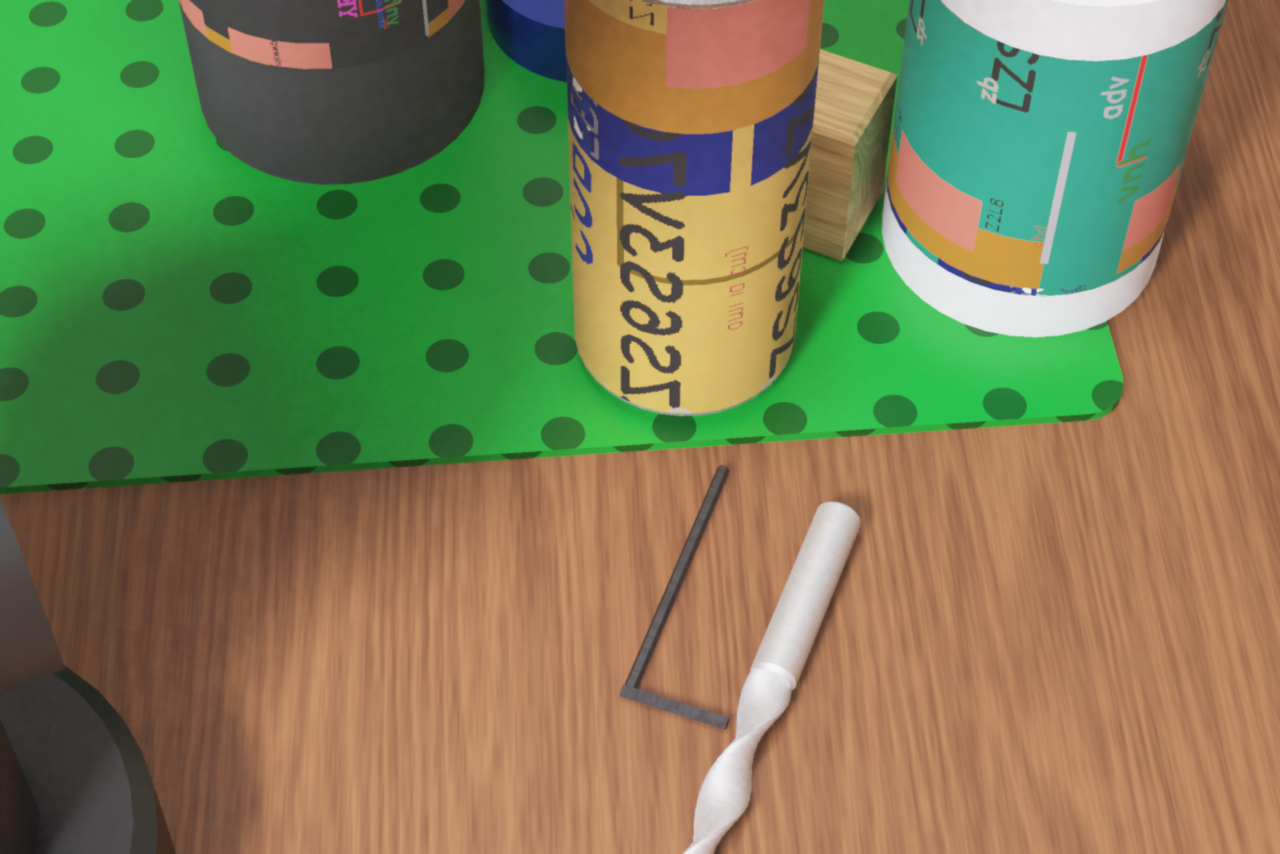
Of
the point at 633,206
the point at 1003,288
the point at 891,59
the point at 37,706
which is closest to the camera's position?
the point at 37,706

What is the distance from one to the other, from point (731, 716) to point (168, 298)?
0.588ft

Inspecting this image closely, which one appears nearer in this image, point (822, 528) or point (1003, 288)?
point (822, 528)

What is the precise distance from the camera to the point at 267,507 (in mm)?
516

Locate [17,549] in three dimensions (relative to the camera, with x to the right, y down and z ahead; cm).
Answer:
(-9.0, 1.8, 32.2)

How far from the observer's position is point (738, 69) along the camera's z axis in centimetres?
44.0

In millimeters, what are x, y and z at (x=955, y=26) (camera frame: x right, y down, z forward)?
(68, -87, 484)

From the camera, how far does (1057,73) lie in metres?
0.477

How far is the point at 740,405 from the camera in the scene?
20.92 inches

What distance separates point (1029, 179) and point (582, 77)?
0.111m

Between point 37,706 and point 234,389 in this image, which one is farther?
point 234,389

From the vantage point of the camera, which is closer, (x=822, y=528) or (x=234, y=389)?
(x=822, y=528)

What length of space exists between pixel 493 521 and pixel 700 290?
0.074 metres

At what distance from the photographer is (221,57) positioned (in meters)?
0.552

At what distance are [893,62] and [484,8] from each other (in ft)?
0.371

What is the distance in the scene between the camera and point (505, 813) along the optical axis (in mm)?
468

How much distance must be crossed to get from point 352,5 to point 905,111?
0.133 meters

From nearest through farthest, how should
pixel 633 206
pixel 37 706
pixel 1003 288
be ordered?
1. pixel 37 706
2. pixel 633 206
3. pixel 1003 288

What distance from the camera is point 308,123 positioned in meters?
0.558

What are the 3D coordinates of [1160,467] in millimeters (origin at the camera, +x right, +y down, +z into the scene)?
(122, 9, 524)

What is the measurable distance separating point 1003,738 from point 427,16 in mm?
221

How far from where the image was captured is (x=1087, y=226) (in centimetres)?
51.5

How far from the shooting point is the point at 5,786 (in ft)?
1.322
